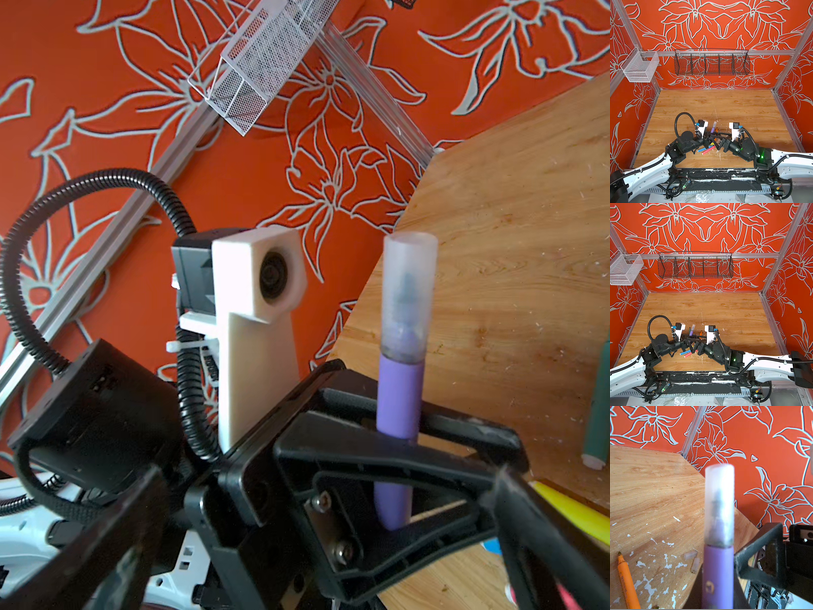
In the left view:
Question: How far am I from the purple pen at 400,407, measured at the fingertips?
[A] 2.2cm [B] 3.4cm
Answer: B

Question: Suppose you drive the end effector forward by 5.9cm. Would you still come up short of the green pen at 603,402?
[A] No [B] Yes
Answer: B

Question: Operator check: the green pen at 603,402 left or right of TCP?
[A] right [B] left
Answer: A

